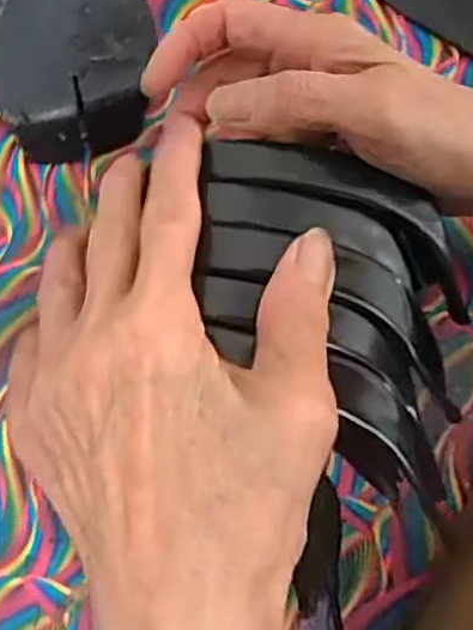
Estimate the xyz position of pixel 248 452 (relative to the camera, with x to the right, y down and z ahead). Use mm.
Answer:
(2, 36, 209)

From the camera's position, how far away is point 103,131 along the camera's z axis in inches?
13.73

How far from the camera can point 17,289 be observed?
0.328 meters

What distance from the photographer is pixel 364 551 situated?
0.325 meters

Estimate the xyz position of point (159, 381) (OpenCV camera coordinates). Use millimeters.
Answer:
(-22, 18, 211)

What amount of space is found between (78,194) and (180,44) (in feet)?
0.327

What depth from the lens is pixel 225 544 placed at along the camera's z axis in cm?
20.6

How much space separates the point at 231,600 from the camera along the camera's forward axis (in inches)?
8.07

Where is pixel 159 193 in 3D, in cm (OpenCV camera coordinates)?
(-2.6, -4.1, 24.1)

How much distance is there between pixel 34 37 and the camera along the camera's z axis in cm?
34.0

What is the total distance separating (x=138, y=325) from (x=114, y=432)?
0.031 m

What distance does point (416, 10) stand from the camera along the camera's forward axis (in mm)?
408

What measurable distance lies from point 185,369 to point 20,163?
17.9cm

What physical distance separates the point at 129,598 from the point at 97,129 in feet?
0.725

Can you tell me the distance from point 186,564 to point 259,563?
1.9 centimetres

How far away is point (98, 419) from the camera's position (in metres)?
0.215

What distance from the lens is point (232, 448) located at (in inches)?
8.23
